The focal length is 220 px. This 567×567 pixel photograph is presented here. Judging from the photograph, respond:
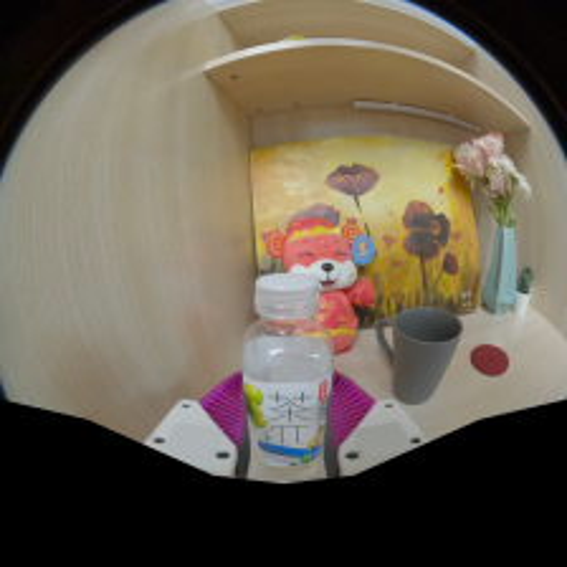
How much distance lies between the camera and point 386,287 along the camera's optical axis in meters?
0.39

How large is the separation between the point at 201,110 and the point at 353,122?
35.5 centimetres

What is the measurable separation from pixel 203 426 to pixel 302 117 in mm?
572

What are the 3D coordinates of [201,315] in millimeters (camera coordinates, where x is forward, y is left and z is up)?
(242, 96, -37)

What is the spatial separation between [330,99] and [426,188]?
0.29m

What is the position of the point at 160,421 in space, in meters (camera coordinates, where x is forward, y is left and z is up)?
(0.144, 0.111, -0.124)

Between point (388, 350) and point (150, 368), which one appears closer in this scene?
point (150, 368)

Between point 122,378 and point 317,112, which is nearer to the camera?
point 122,378

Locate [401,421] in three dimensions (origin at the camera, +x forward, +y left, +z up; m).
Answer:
(0.073, -0.052, -0.062)

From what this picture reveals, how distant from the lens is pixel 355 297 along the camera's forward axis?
34.8 centimetres

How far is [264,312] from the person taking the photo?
0.360ft

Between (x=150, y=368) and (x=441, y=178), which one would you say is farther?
(x=441, y=178)

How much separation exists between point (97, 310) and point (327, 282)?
0.28m

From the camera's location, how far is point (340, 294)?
334mm

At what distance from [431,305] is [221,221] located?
42.2cm

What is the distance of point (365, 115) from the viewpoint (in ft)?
1.26

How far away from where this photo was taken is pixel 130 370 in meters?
0.13

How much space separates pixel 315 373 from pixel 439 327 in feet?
0.72

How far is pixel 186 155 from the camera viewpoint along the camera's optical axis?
0.21 meters

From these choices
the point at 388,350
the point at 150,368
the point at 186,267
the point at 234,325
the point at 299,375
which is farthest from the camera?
the point at 234,325

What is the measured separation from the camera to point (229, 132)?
318 millimetres

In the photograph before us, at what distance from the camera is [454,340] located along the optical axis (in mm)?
163

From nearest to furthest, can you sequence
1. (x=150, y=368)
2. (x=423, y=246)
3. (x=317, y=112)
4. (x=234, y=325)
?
(x=150, y=368) < (x=234, y=325) < (x=423, y=246) < (x=317, y=112)
